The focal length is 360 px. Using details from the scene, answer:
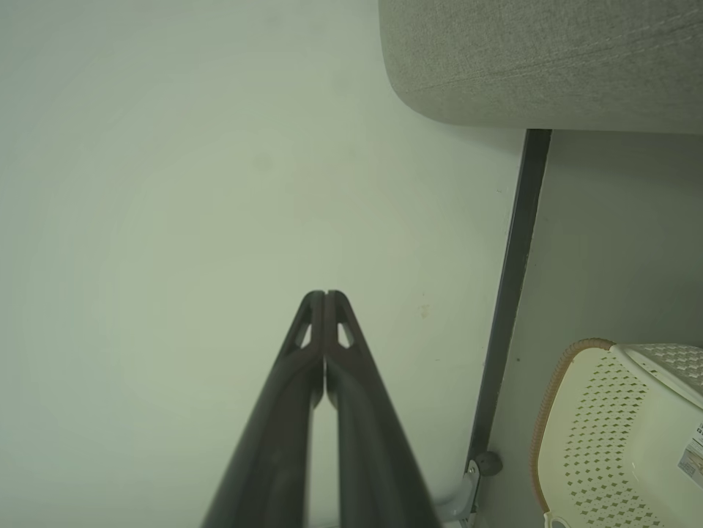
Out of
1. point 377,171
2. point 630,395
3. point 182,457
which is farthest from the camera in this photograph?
point 182,457

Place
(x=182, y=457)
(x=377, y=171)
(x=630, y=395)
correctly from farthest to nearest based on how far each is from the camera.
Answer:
(x=182, y=457) → (x=377, y=171) → (x=630, y=395)

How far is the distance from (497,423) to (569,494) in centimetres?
35.5

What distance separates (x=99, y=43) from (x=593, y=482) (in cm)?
90.4

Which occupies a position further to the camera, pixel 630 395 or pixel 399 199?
pixel 399 199

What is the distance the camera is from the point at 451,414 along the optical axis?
0.843 m

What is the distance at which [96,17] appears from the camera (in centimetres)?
44.9

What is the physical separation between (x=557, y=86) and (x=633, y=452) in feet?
1.775

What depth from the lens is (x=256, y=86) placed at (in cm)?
52.0

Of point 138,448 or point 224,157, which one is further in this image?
point 138,448

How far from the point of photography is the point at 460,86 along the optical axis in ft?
0.997

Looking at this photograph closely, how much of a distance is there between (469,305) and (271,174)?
46.0 centimetres

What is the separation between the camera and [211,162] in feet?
1.785

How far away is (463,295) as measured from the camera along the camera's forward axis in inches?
28.51

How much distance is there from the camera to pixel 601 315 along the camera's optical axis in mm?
550

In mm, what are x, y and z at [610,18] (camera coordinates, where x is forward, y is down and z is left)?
(154, -102, -108)

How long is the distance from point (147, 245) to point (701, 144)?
73.8cm

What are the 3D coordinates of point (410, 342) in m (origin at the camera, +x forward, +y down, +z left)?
(0.741, 0.162, -0.121)

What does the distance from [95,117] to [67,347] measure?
0.384 m

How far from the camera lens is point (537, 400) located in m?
0.698

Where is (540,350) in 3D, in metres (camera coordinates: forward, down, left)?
(0.685, 0.165, -0.362)

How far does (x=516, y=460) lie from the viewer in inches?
30.39

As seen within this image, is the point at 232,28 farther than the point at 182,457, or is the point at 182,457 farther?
the point at 182,457
